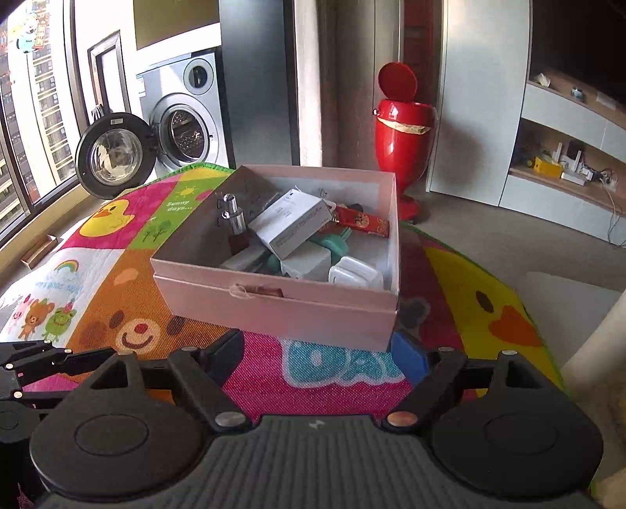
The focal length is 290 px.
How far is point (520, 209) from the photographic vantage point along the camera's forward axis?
4.602ft

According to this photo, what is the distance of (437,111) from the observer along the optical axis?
1.279 meters

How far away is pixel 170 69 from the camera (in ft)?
3.529

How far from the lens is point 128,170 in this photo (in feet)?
4.574

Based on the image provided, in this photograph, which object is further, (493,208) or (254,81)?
(493,208)

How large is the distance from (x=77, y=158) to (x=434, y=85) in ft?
6.437

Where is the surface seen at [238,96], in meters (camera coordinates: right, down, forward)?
(-0.351, -0.746, 1.113)

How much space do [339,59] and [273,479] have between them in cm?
142.5

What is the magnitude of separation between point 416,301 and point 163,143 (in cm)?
165.8

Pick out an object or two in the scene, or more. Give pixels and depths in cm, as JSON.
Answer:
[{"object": "washing machine", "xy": [184, 118], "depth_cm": 133.0}, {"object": "cartoon play mat", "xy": [344, 372], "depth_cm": 21.2}, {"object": "white carton", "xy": [292, 226], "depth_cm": 27.0}, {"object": "red bin", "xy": [403, 145], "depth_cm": 105.2}, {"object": "chrome fitting", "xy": [233, 215], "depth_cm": 27.2}, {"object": "pink cardboard box", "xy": [281, 305], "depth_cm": 20.5}]

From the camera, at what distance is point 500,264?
3.641 feet

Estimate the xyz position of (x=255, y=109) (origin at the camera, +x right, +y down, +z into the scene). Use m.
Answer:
(-0.270, -0.683, 1.133)

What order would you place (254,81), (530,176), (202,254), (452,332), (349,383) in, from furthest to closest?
1. (530,176)
2. (254,81)
3. (202,254)
4. (452,332)
5. (349,383)

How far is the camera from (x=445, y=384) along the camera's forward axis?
0.070 m

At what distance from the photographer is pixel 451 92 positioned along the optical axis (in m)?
1.183

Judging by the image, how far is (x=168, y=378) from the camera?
0.263 feet

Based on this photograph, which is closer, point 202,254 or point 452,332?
point 452,332

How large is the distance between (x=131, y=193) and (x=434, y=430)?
23.32 inches
